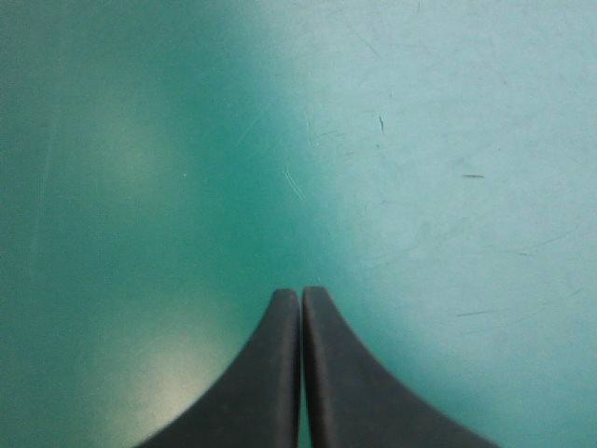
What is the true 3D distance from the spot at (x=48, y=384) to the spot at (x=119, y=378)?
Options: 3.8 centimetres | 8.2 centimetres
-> 3.8 centimetres
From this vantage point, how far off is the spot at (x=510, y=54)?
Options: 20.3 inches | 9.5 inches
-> 9.5 inches
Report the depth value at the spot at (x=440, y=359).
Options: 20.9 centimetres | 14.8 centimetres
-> 20.9 centimetres
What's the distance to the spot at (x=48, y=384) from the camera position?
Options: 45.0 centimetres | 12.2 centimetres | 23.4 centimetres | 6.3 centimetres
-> 23.4 centimetres
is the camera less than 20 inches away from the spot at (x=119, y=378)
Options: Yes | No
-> Yes
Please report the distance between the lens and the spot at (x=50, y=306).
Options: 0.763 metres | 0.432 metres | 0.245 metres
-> 0.245 metres
